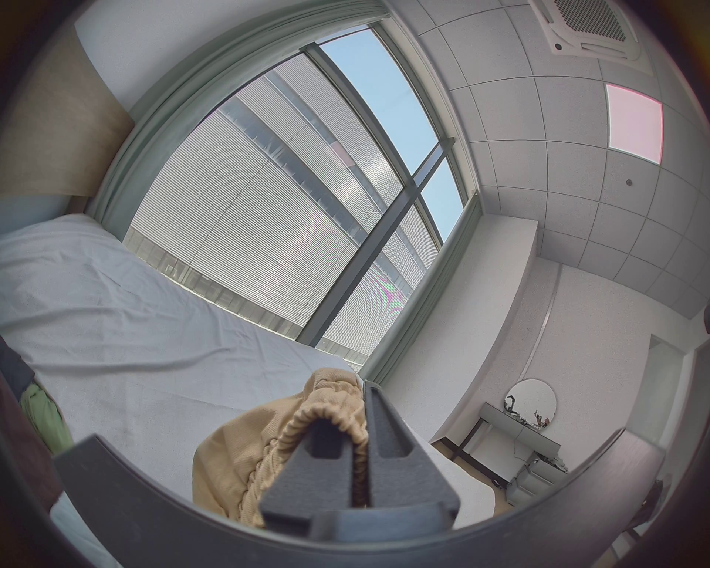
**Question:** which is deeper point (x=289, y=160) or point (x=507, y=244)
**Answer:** Point (x=507, y=244)

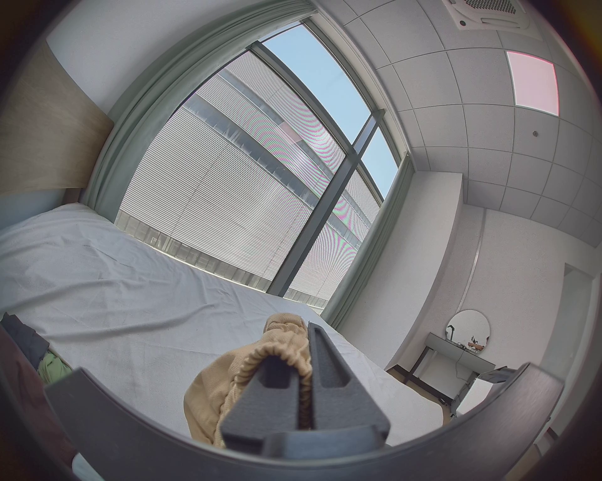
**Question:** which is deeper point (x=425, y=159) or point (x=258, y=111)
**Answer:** Point (x=425, y=159)

